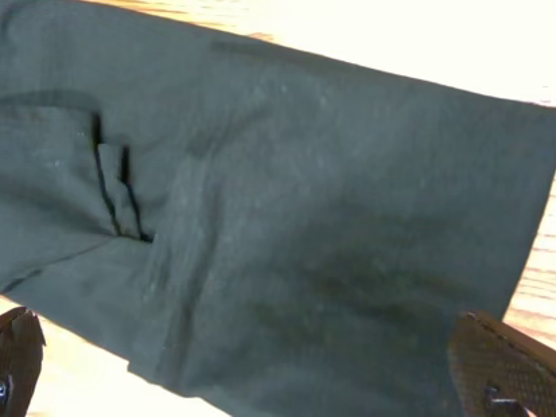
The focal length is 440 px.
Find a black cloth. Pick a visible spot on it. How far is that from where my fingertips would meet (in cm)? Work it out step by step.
Where the fingertips would meet: pixel (244, 333), depth ≈ 9.5 cm
Black cloth: pixel (319, 194), depth ≈ 25.0 cm
Forward = object depth − fingertip depth = 25.0 − 9.5 = 15.5 cm
Right of the fingertips ≈ 4.3 cm
Down from the fingertips ≈ -2.3 cm
Straight-line distance = √(forward² + right² + down²) = √(15.5² + 4.3² + (-2.3)²) = 16.2 cm
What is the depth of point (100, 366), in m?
0.299
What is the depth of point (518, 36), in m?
0.217
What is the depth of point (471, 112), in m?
0.224
